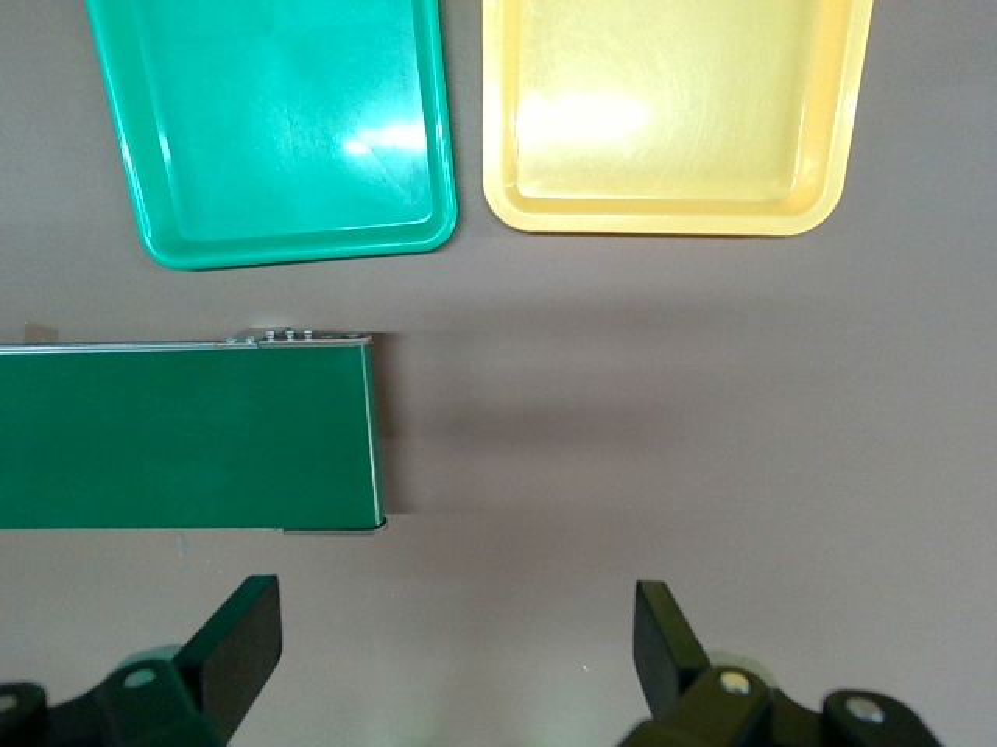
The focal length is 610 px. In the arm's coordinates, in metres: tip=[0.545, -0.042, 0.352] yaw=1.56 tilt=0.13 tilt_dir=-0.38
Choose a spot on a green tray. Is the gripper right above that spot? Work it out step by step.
Green tray: at (282, 125)
Going straight down, the gripper lands at: (504, 347)
Gap right in the image ~ -0.170 m
Gap up in the image ~ 0.179 m
Image right, in the arm's axes = (cos(yaw), sin(yaw)) = (cos(1.56), sin(1.56)) = (0.011, 1.000)
Image up, in the arm's axes = (-sin(yaw), cos(yaw)) = (-1.000, 0.011)
Move = gap right * image right + gap up * image up = -0.170 * (0.011, 1.000) + 0.179 * (-1.000, 0.011) = (-0.181, -0.168) m
Goal = tip + move = (0.545, -0.042) + (-0.181, -0.168) = (0.364, -0.210) m
Length of the move = sqrt((-0.181)**2 + (-0.168)**2) = 0.247 m
Lined up (within 0.02 m)? 0.247 >= 0.02, so no
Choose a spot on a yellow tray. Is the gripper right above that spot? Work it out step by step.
Yellow tray: at (642, 115)
Going straight down, the gripper lands at: (504, 347)
Gap right in the image ~ 0.108 m
Gap up in the image ~ 0.179 m
Image right, in the arm's axes = (cos(yaw), sin(yaw)) = (cos(1.56), sin(1.56)) = (0.011, 1.000)
Image up, in the arm's axes = (-sin(yaw), cos(yaw)) = (-1.000, 0.011)
Move = gap right * image right + gap up * image up = 0.108 * (0.011, 1.000) + 0.179 * (-1.000, 0.011) = (-0.178, 0.110) m
Goal = tip + move = (0.545, -0.042) + (-0.178, 0.110) = (0.367, 0.068) m
Length of the move = sqrt((-0.178)**2 + 0.110**2) = 0.209 m
Lined up (within 0.02 m)? 0.209 >= 0.02, so no
